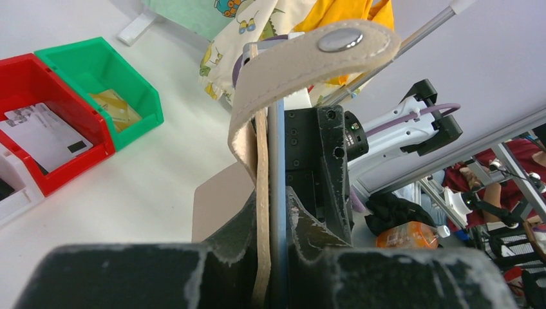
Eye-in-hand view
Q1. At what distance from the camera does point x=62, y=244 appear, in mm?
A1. 390 mm

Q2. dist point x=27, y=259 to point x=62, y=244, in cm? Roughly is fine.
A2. 4 cm

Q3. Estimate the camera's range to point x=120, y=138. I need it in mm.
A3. 475 mm

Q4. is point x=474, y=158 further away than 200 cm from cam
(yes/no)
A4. no

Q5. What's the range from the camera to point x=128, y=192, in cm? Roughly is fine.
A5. 48 cm

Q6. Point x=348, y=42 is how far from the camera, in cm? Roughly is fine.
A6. 7 cm

